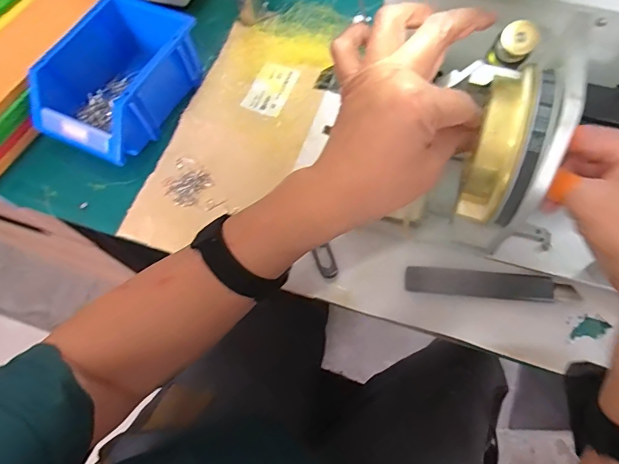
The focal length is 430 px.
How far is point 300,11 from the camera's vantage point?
0.622 metres

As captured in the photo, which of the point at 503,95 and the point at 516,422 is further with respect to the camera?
the point at 516,422

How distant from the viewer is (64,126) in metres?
0.517

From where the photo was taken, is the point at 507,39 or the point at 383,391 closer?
the point at 507,39

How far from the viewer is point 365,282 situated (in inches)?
17.40

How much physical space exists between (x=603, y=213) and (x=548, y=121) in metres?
0.068

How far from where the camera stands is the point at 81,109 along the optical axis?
56.0cm

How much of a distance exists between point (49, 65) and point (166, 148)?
15.4cm

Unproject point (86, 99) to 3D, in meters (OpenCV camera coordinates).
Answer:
(-0.269, -0.162, 0.560)

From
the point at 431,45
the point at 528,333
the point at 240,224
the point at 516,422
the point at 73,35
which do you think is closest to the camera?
the point at 431,45

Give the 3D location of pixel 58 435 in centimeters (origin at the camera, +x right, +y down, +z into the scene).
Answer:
(-15.2, 12.5, 28.5)

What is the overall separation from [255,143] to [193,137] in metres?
0.074

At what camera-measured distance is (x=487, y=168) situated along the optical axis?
28.5 centimetres

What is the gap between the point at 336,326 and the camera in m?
1.193

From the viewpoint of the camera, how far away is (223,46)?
1.957 feet

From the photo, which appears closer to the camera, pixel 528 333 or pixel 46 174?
pixel 528 333

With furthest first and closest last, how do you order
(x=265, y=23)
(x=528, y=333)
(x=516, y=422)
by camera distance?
(x=516, y=422), (x=265, y=23), (x=528, y=333)

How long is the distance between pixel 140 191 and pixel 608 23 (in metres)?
0.493

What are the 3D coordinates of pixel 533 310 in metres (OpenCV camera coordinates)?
(0.221, 0.077, 0.406)

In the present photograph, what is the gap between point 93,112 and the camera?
1.828 feet

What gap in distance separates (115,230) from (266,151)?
18.7cm

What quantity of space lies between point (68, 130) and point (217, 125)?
0.525 feet

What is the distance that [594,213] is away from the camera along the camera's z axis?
0.848 feet
